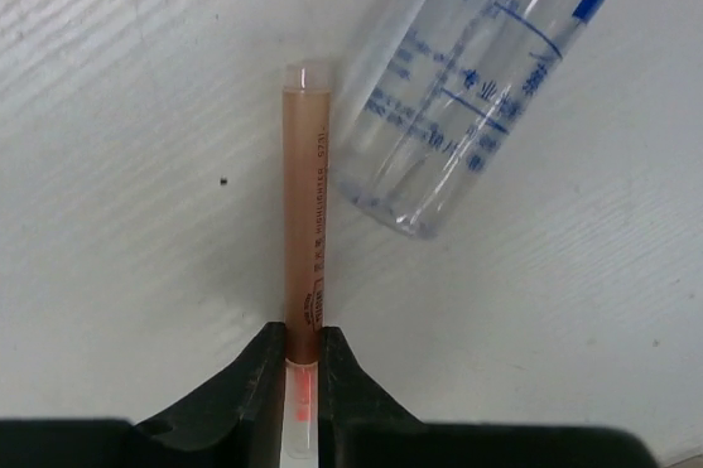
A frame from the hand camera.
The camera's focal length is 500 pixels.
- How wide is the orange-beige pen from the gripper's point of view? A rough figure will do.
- approx. 1 cm
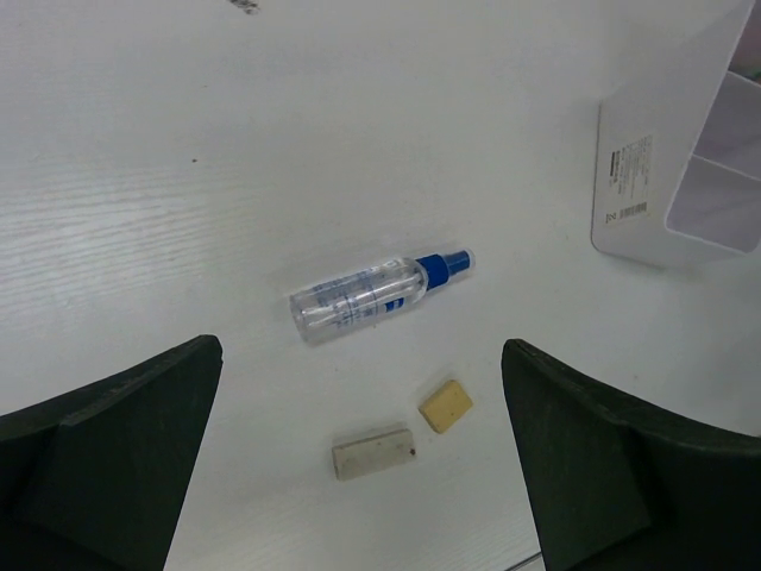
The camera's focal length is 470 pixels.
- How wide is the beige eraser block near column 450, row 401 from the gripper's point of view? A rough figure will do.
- approx. 3 cm
